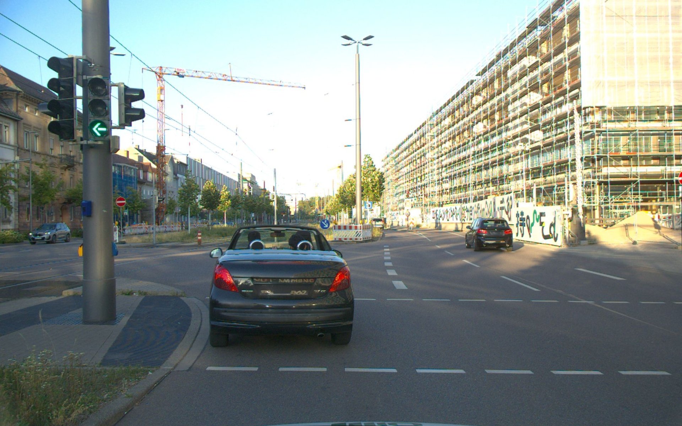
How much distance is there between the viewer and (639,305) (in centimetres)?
1054

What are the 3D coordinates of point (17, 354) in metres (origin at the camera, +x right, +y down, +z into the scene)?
(-3.41, 1.43, 5.95)

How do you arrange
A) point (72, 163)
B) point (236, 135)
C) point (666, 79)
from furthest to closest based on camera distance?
point (72, 163), point (666, 79), point (236, 135)

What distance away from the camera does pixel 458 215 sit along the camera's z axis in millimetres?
69511

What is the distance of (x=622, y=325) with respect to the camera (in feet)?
27.9

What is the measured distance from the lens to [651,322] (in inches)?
348

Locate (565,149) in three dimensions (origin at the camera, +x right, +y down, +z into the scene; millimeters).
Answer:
(21180, -5544, 55583)

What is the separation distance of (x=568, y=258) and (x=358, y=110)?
18099 mm

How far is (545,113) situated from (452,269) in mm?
50334

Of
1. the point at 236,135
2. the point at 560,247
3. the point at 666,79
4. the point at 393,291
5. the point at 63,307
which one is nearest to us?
the point at 63,307

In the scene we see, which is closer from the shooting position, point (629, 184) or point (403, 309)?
point (403, 309)

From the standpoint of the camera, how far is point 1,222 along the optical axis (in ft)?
188

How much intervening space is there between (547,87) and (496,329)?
63.8m

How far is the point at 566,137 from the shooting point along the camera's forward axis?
5178 cm

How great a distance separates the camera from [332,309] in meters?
6.14

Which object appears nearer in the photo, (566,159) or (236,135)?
(236,135)

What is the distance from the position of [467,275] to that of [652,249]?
14.2m

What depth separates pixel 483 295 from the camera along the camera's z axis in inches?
458

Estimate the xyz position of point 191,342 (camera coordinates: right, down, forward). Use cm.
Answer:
(-191, 156, 707)

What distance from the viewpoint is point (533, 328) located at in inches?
320

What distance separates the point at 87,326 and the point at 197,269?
32.3 ft

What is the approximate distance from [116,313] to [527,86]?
6451 cm

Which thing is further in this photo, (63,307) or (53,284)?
(53,284)
